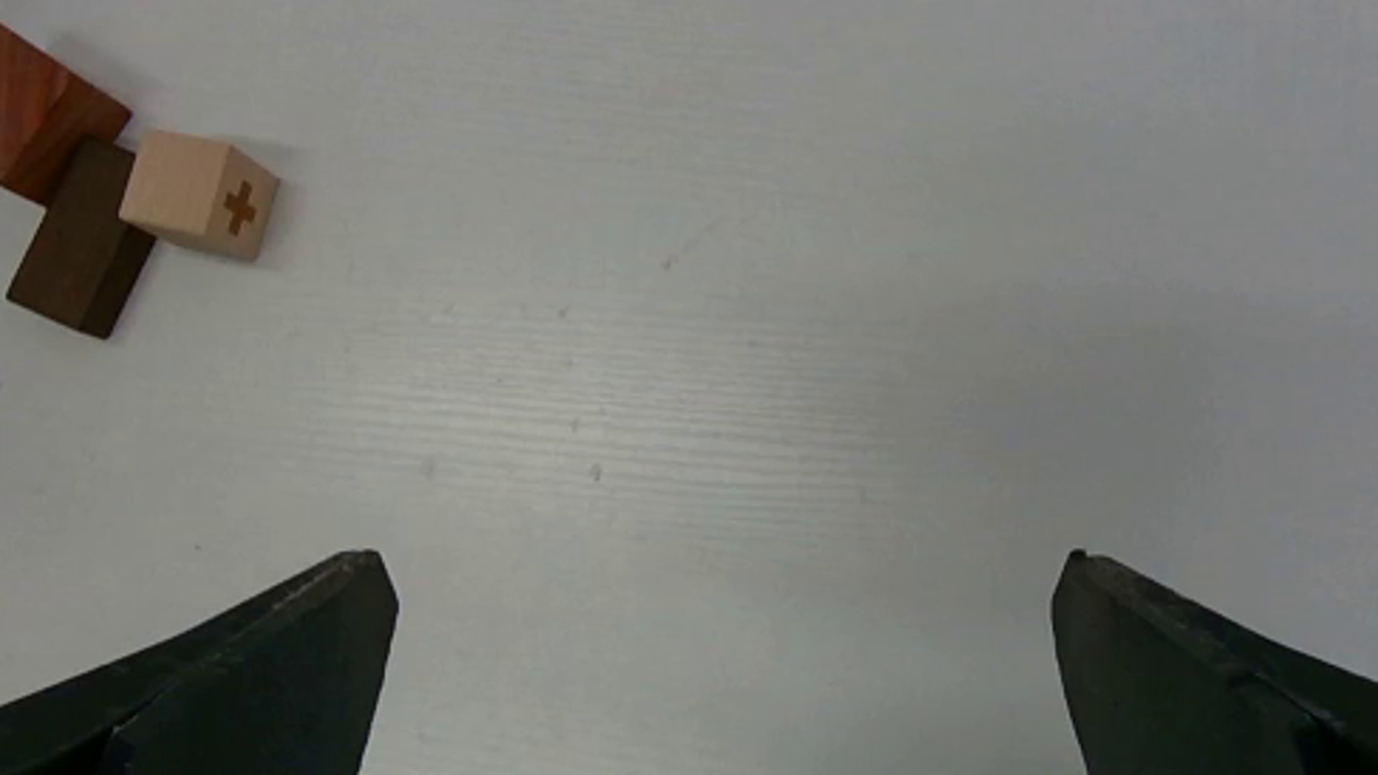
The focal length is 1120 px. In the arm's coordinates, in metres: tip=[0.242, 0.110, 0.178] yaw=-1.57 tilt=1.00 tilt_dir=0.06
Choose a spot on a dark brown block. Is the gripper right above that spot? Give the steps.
Dark brown block: at (83, 258)
Going straight down, the gripper lands at: (782, 582)
Gap right in the image: about -0.218 m
Gap up in the image: about 0.100 m
Image right, in the arm's axes = (cos(yaw), sin(yaw)) = (cos(-1.57), sin(-1.57)) = (0.001, -1.000)
Image up, in the arm's axes = (-sin(yaw), cos(yaw)) = (1.000, 0.001)
Move = gap right * image right + gap up * image up = -0.218 * (0.001, -1.000) + 0.100 * (1.000, 0.001) = (0.100, 0.218) m
Goal = tip + move = (0.242, 0.110) + (0.100, 0.218) = (0.342, 0.328) m
Length of the move = sqrt(0.100^2 + 0.218^2) = 0.240 m
Lined up (within 0.02 m)? 0.240 >= 0.02, so no
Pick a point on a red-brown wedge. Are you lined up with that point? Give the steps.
Red-brown wedge: at (46, 103)
Going straight down, the gripper lands at: (782, 582)
Gap right in the image: about -0.224 m
Gap up in the image: about 0.146 m
Image right, in the arm's axes = (cos(yaw), sin(yaw)) = (cos(-1.57), sin(-1.57)) = (0.001, -1.000)
Image up, in the arm's axes = (-sin(yaw), cos(yaw)) = (1.000, 0.001)
Move = gap right * image right + gap up * image up = -0.224 * (0.001, -1.000) + 0.146 * (1.000, 0.001) = (0.146, 0.224) m
Goal = tip + move = (0.242, 0.110) + (0.146, 0.224) = (0.388, 0.334) m
Length of the move = sqrt(0.146^2 + 0.224^2) = 0.267 m
Lined up (within 0.02 m)? 0.267 >= 0.02, so no
